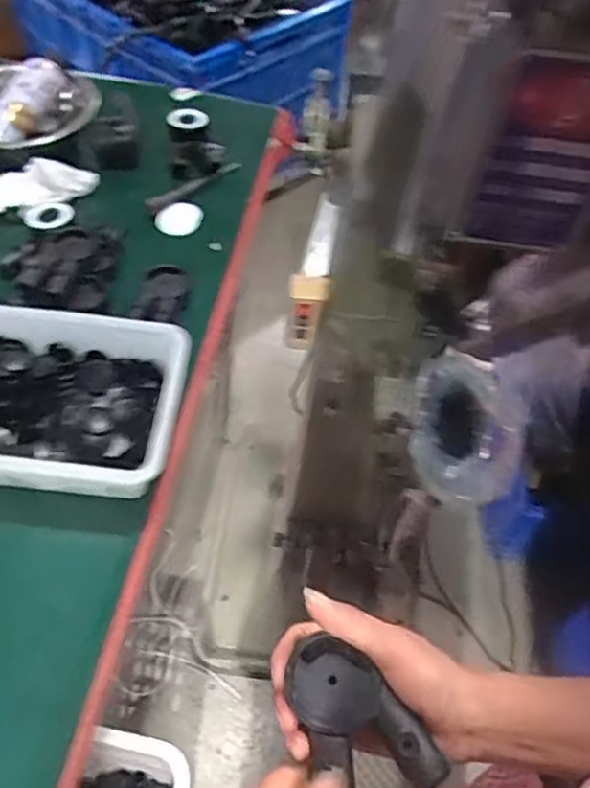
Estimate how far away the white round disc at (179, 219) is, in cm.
83.8
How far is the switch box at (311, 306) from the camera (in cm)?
92.3
